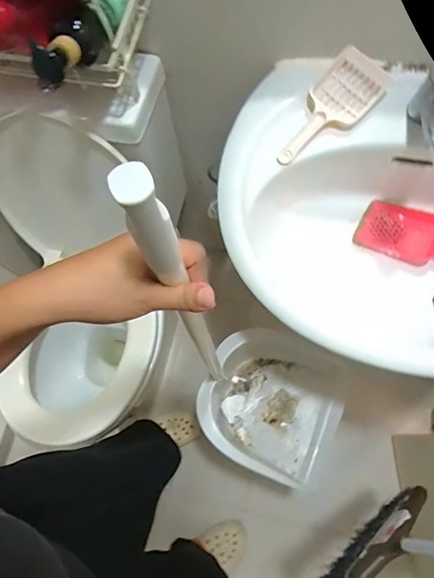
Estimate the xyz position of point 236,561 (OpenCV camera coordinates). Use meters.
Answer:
(0.048, 0.691, 1.023)

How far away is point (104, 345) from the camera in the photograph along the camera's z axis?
117.8cm

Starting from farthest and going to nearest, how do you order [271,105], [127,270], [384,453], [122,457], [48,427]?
[384,453], [122,457], [48,427], [271,105], [127,270]

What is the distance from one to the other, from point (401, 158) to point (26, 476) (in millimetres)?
978

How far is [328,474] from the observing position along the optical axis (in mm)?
1117

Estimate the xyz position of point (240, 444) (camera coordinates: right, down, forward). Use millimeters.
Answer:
(45, 303, 788)

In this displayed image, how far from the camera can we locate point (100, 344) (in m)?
1.16

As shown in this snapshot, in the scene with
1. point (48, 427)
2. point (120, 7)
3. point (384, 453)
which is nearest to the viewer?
point (120, 7)

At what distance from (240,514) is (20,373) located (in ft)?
2.34

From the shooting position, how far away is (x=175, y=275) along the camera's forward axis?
274 mm

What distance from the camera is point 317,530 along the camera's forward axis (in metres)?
1.08

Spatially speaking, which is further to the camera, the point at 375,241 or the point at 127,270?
the point at 375,241

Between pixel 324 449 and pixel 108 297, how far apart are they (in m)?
1.04

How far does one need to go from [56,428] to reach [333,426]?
0.56 meters

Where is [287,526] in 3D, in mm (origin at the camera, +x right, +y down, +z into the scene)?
(193, 650, 1104)

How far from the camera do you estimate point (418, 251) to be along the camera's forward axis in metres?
0.66

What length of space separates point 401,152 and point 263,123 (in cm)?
21.0

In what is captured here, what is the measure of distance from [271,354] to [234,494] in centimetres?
53.5

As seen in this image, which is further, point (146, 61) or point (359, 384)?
point (359, 384)

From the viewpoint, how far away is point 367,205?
0.70m

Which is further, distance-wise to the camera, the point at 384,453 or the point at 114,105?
the point at 384,453

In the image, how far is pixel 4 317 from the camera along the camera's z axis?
0.26 metres

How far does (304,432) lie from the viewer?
0.78 m
